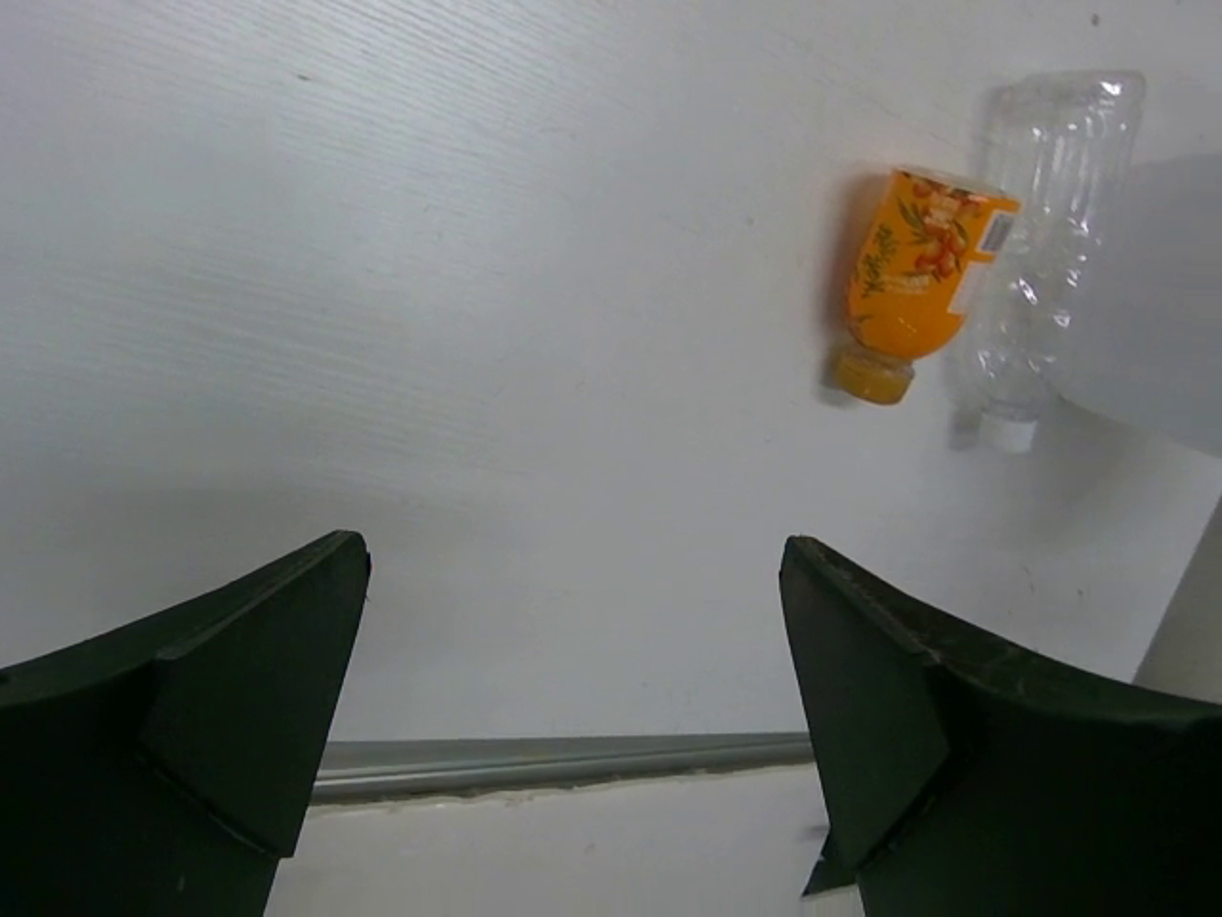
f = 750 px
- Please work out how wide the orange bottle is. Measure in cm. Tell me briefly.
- About 5.8 cm.
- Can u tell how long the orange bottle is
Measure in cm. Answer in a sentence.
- My estimate is 11.5 cm.
